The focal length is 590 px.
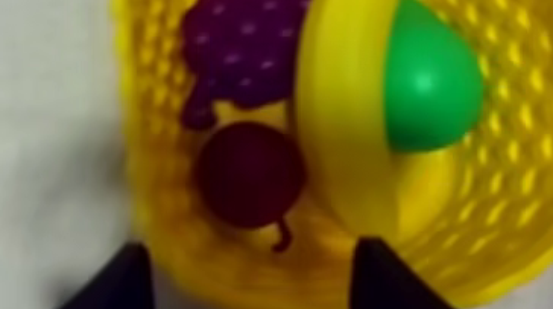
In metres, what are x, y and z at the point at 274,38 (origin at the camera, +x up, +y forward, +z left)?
(0.050, 0.254, 0.001)

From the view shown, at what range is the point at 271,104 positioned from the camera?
0.264 m

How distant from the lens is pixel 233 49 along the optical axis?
0.254m

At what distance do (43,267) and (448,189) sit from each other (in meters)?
0.211

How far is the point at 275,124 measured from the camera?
0.265 meters

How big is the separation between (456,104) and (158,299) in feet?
0.554

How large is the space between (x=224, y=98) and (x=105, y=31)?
8.3cm

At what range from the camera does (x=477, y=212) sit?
0.274 metres

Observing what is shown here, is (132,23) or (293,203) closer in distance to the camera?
(132,23)

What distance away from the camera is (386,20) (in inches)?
9.57

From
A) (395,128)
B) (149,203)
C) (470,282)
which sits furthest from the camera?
(395,128)

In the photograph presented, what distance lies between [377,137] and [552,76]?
0.083 m

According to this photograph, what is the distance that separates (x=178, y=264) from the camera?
0.186 metres

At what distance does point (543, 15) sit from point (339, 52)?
0.095 metres

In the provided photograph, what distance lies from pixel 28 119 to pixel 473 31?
231 mm

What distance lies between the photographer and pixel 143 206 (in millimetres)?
182

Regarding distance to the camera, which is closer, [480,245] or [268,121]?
[480,245]

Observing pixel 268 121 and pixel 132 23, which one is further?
pixel 268 121

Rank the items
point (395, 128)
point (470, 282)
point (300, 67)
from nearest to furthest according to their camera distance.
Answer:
point (470, 282) → point (300, 67) → point (395, 128)

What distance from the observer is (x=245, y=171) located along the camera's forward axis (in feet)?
0.810

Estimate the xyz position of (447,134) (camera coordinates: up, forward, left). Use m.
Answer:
(0.009, 0.262, -0.078)

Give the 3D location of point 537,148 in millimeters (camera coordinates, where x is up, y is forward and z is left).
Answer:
(2, 248, -117)

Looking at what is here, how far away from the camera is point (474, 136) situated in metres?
0.291
